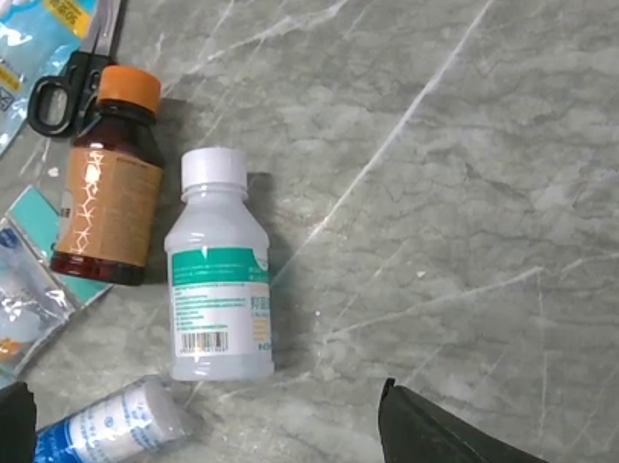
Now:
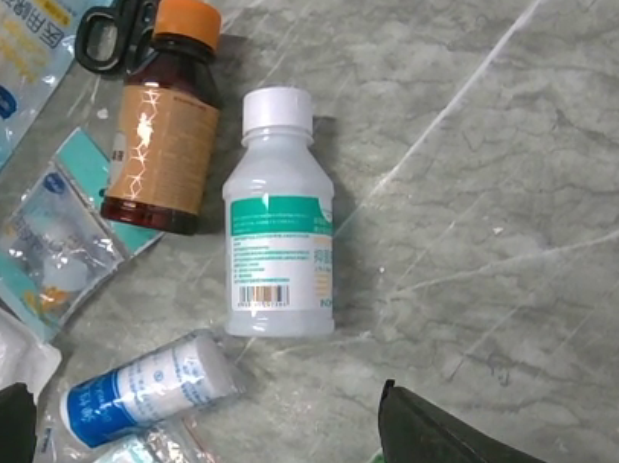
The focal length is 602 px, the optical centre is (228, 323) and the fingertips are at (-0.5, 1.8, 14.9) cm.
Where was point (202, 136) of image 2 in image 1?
[145, 193]
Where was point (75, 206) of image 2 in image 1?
[28, 259]
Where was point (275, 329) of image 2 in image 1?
[217, 373]
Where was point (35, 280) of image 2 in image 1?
out of view
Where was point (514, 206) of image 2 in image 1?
[434, 251]
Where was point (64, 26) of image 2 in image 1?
[15, 91]
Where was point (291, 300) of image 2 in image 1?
[230, 345]
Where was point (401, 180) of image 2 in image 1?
[332, 230]
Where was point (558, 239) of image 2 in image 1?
[475, 281]
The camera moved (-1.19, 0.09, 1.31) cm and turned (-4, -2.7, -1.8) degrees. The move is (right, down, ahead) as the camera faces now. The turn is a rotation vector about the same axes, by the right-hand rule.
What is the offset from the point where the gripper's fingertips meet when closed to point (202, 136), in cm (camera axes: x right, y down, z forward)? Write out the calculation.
Same point in image 1: (145, 193)
Lens distortion: small
Corrected for the turn = (145, 193) rotated by (4, 2.7, 1.8) degrees = (177, 147)
Parallax in x = 177 - 202 = -25 px
Pixels from centre = 177 - 228 = -51 px
Depth = (focal length * move right - pixels from centre * move ahead) / parallax = (602 * (-1.19) - (-51) * 1.31) / (-25) = (-716.38 - (-66.81)) / (-25) = -649.57 / (-25) = 26.0 cm
Right of the camera = (x - centre x) * depth / focal length = (202 - 228) * 26.0 / 602 = -1.1 cm
Down from the camera = (y - centre y) * depth / focal length = (136 - 323) * 26.0 / 602 = -8.1 cm
From the fingertips = (right, down, depth) - fingertips = (-1.1, -8.1, 26.0) - (-0.5, 1.8, 14.9) = (-0.6, -9.9, 11.1) cm
Is that point where the fingertips would close? no
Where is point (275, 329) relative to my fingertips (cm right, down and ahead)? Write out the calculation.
Same point in image 1: (217, 373)
Lens distortion: small
Corrected for the turn = (217, 373) rotated by (4, 2.7, 1.8) degrees = (244, 331)
Parallax in x = 244 - 275 = -31 px
Pixels from centre = 244 - 228 = 16 px
Depth = (focal length * move right - pixels from centre * move ahead) / parallax = (602 * (-1.19) - 16 * 1.31) / (-31) = (-716.38 - 20.96) / (-31) = -737.34 / (-31) = 23.8 cm
Right of the camera = (x - centre x) * depth / focal length = (275 - 228) * 23.8 / 602 = 1.9 cm
Down from the camera = (y - centre y) * depth / focal length = (329 - 323) * 23.8 / 602 = 0.2 cm
From the fingertips = (right, down, depth) - fingertips = (1.9, 0.2, 23.8) - (-0.5, 1.8, 14.9) = (2.4, -1.6, 8.9) cm
Is that point where the fingertips would close? no
